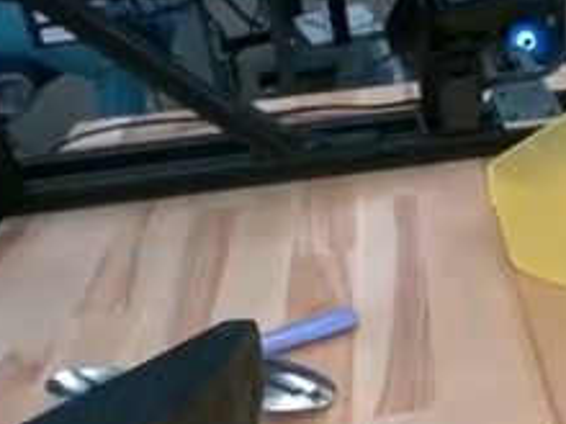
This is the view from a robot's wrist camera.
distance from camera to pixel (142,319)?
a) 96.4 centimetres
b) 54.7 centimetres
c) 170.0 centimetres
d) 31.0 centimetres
b

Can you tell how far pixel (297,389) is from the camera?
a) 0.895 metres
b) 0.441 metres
b

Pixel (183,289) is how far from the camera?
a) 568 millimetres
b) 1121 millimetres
a

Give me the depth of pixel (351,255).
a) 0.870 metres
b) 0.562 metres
b

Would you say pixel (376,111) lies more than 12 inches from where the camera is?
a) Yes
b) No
a

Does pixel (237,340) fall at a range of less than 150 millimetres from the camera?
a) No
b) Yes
b

